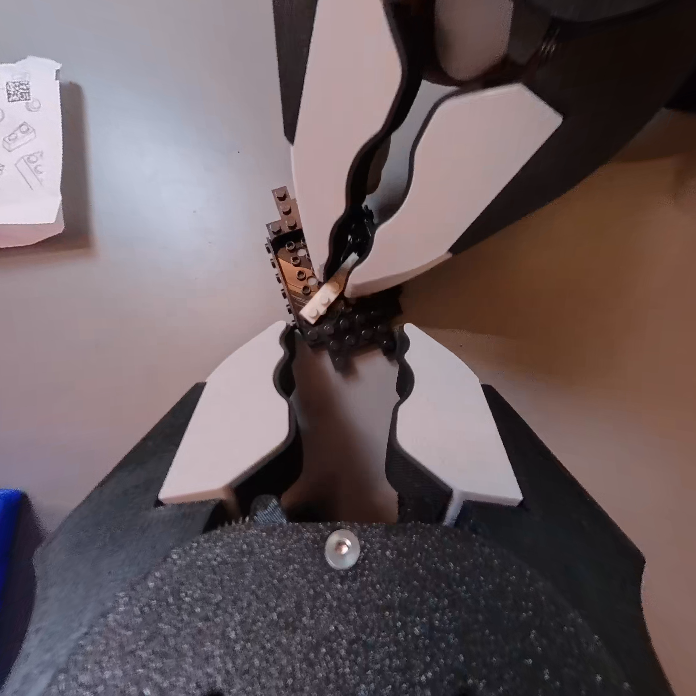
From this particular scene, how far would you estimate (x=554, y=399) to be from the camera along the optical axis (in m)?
0.145

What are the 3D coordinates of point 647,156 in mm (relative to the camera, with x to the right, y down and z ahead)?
(164, -105, 160)

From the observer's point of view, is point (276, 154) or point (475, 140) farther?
point (276, 154)

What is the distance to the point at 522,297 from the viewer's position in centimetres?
15.1

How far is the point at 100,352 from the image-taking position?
14.2 centimetres

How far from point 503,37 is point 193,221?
0.142 m

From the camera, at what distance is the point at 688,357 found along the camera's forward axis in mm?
149

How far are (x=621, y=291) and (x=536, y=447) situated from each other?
0.446 ft

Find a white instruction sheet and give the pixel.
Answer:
[26,150]

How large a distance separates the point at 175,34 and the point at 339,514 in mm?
268

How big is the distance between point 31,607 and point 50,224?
0.559 ft

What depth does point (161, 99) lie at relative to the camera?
15.7 cm

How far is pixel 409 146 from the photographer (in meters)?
0.158

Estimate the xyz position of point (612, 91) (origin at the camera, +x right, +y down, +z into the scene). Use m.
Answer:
(0.055, -0.053, 0.060)

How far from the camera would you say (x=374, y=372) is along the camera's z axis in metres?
0.145

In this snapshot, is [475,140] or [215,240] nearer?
[475,140]

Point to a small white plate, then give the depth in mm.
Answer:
(322, 299), 135 mm

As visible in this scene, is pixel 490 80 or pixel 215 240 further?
pixel 215 240

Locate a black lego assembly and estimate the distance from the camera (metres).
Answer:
(350, 331), 0.141 metres

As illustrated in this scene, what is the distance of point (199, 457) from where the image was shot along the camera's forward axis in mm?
68
